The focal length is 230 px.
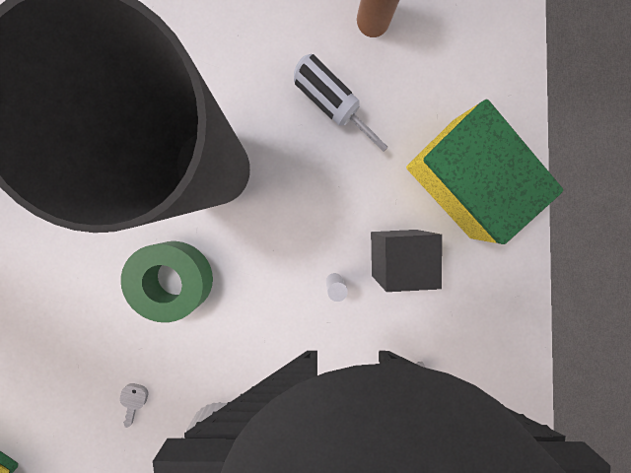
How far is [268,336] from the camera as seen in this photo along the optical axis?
0.686 ft

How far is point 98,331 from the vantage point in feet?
0.677

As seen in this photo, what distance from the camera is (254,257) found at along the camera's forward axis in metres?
0.200

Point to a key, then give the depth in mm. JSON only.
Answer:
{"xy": [133, 400], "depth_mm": 211}

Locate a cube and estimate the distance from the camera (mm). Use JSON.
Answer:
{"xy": [406, 260], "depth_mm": 161}

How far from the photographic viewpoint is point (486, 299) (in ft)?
0.681

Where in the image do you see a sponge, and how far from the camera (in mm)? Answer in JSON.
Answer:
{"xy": [485, 175], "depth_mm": 159}

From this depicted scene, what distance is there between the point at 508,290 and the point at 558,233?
105.3 centimetres

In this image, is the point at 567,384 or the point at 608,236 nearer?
the point at 608,236

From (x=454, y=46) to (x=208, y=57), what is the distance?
0.198 m

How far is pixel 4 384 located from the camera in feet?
0.693

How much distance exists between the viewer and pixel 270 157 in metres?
0.191

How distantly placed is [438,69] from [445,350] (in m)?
0.247

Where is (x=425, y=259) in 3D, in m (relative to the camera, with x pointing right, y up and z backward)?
(0.079, -0.017, -0.161)

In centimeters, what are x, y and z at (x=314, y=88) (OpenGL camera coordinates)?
(-0.1, 10.9, -16.6)

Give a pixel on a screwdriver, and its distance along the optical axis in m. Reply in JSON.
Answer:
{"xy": [330, 95], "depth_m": 0.163}

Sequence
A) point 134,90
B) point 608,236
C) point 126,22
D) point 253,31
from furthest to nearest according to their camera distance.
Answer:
point 608,236
point 253,31
point 134,90
point 126,22

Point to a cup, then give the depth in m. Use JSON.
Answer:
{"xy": [108, 118], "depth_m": 0.128}

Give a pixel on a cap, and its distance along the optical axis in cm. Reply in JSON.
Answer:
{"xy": [336, 287], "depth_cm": 17.7}

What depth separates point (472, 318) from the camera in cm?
21.0

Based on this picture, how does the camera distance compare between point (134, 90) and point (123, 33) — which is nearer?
point (123, 33)

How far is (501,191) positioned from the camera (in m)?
0.160

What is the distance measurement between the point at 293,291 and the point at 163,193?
127 millimetres
